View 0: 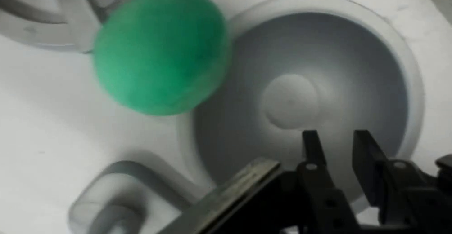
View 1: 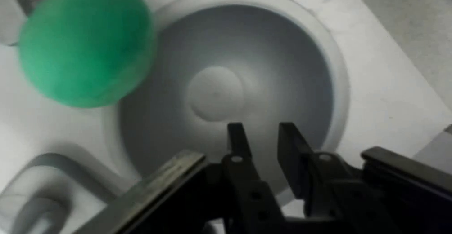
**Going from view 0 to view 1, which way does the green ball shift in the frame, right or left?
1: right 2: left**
2: left

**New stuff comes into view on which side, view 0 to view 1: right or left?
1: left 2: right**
2: right

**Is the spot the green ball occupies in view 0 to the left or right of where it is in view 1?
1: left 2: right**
2: right

